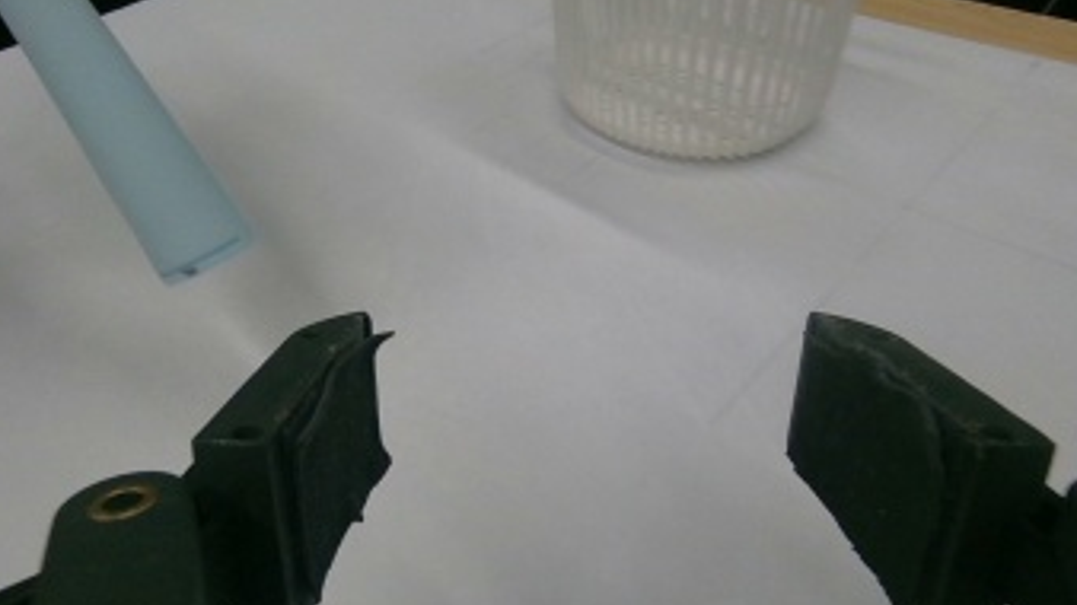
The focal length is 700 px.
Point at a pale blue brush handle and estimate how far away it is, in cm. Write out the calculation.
Pixel: (119, 132)
Edge pixels: (70, 126), (144, 81)
Apparent size = √((144 − 70)² + (126 − 81)²) = 87 px
Actual size ≈ 2.4 cm
Distance from the camera = focal length × actual size ÷ apparent size = 700 × 2.4 ÷ 87 = 19.3 cm
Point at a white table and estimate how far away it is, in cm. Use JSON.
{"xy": [575, 281], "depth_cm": 25.4}
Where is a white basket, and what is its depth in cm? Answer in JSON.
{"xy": [708, 49], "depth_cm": 25.6}
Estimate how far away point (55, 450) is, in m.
0.22
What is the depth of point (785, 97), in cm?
27.5
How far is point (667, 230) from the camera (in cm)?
26.9
